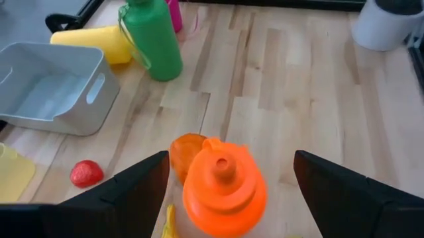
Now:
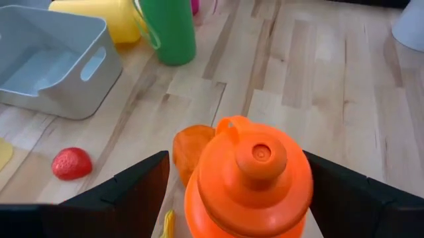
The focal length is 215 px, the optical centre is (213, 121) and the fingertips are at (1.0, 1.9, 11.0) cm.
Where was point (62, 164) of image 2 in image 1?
[79, 175]
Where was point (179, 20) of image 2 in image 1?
[165, 45]
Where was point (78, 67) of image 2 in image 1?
[84, 93]
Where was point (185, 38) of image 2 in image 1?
[171, 57]
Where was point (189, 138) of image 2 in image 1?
[183, 145]
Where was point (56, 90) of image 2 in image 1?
[68, 115]
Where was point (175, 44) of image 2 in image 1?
[163, 64]
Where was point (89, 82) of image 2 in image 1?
[93, 104]
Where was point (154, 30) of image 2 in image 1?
[144, 53]
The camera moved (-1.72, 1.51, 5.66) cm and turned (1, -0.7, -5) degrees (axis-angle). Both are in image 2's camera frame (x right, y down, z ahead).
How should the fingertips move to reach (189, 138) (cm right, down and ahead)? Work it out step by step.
Match in image 1: (183, 145)
Lens distortion: small
Without the rotation = (183, 145) rotated by (-1, 0.7, 5) degrees = (183, 146)
Shift in y = 146 - 138 = 8 px, too small to triangulate
Depth by eye: about 22.4 cm
Right of the camera = (x - centre x) * depth / focal length = (189 - 213) * 22.4 / 215 = -2.5 cm
Down from the camera = (y - centre y) * depth / focal length = (138 - 121) * 22.4 / 215 = 1.8 cm
Offset = (right, down, depth) - fingertips = (-2.5, 1.8, 22.4) - (1.0, 1.9, 11.0) = (-3.5, -0.1, 11.4) cm
Between the fingers? no
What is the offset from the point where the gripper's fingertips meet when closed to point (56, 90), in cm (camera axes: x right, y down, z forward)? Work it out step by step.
Match in image 1: (68, 115)
Lens distortion: small
Without the rotation = (68, 115) rotated by (-1, 0.7, 5) degrees = (73, 106)
Shift in x = 73 - 56 = 17 px
Pixels from centre = 73 - 213 = -140 px
Depth = (focal length * move right - pixels from centre * move ahead) / shift = (215 * (-1.72) - (-140) * 5.66) / 17 = (-369.8 - (-792.4)) / 17 = 422.6 / 17 = 24.9 cm
Right of the camera: about -18.5 cm
Down from the camera: about -3.5 cm
Offset = (right, down, depth) - fingertips = (-18.5, -3.5, 24.9) - (1.0, 1.9, 11.0) = (-19.5, -5.4, 13.9) cm
Between the fingers? no
